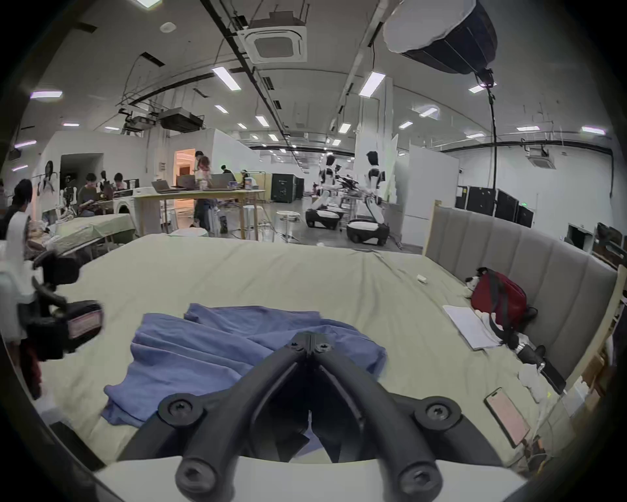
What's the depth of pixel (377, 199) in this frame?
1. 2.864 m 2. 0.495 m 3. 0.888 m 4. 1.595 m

1

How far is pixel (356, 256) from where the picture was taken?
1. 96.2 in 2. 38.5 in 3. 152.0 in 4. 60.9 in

2

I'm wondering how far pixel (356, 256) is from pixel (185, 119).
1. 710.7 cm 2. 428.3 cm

1

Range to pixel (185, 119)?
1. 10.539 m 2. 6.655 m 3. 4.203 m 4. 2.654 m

3

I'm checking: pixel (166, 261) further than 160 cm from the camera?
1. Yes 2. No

2

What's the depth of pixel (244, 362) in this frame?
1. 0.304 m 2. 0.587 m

1

